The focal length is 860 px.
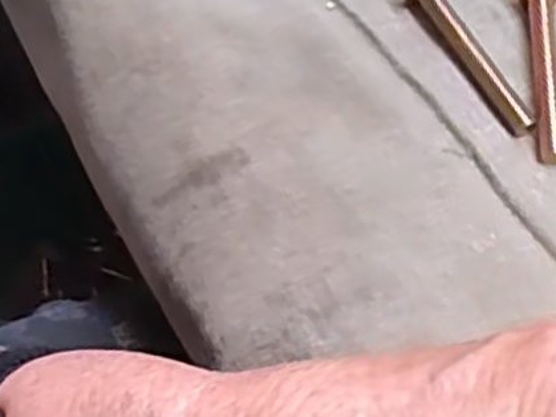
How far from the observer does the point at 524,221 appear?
238 millimetres

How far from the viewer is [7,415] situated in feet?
0.631

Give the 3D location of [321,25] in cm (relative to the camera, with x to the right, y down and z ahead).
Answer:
(1.4, -5.9, 27.7)

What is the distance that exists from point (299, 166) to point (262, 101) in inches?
1.08

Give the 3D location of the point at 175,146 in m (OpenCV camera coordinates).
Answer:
(-0.031, -0.019, 0.261)

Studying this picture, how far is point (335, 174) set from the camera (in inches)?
9.79

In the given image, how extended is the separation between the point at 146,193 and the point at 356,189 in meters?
0.065

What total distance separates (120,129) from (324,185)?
7.2 centimetres

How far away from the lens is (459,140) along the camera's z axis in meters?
0.253

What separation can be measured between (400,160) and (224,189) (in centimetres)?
5.2

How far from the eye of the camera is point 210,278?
24.3 cm

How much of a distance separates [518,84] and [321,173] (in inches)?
2.78

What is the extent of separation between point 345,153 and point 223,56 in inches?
2.10

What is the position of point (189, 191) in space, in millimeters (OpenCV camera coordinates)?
(-26, -5, 254)

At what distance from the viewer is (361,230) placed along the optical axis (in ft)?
0.785

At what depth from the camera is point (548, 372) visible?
0.141 metres

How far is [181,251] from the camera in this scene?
25.1 cm

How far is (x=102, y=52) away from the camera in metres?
0.284
